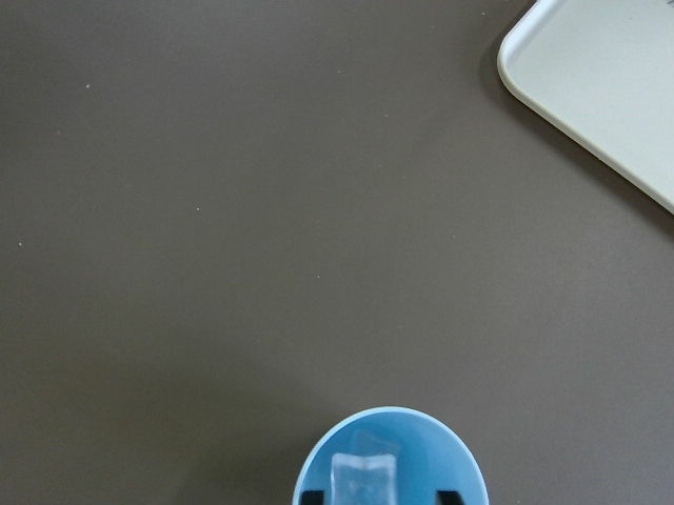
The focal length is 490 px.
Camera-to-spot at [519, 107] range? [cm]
Close to 34.2 centimetres.
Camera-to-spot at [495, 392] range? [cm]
Close to 28.5 centimetres.
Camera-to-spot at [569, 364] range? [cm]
Close to 29.4 centimetres.
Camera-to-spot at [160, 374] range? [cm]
Close to 26.7 centimetres.
